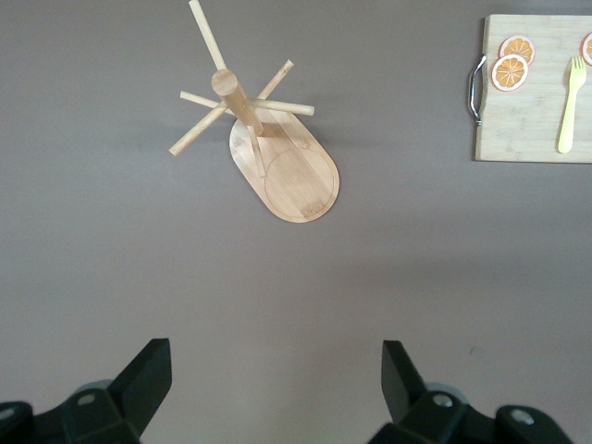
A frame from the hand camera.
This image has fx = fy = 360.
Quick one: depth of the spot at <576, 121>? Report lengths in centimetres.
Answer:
60.8 centimeters
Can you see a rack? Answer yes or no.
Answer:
Yes
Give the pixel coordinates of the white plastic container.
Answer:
The camera can't see the white plastic container from here.
